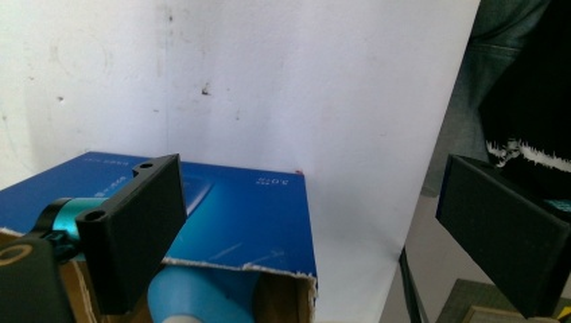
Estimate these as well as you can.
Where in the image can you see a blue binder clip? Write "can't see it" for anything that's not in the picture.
can't see it
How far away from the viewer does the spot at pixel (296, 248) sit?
About 0.208 meters.
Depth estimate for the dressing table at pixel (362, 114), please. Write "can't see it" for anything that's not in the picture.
can't see it
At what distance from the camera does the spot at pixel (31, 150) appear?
About 0.328 meters.
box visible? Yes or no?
Yes.
